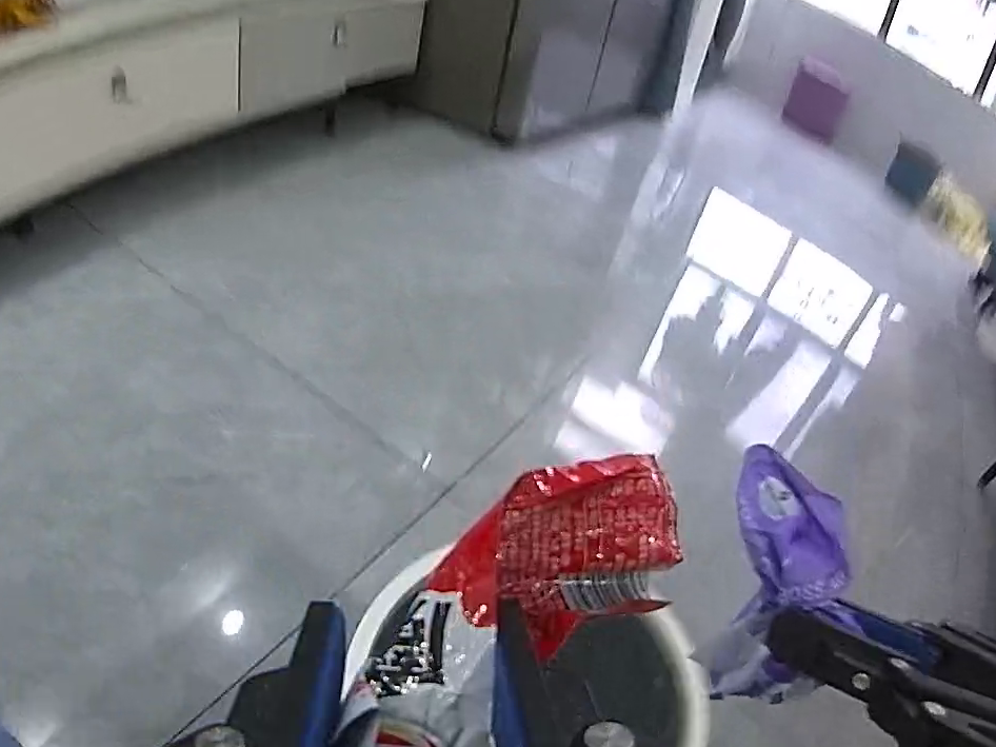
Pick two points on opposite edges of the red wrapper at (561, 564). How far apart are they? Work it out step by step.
Actual span ≈ 3.2 cm
Opposite edges: (521, 476), (585, 616)
Span in the image = √((585 - 521)² + (616 - 476)²) = 154 px
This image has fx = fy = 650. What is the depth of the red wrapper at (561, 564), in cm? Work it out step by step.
Depth = focal length · actual span / span in the image = 650 · 3.2 / 154 = 13.5 cm
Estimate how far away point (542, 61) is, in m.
1.388
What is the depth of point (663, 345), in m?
1.106
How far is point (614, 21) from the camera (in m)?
1.514
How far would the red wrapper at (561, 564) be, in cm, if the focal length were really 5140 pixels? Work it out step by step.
Depth = focal length · actual span / span in the image = 5140 · 3.2 / 154 = 106.8 cm
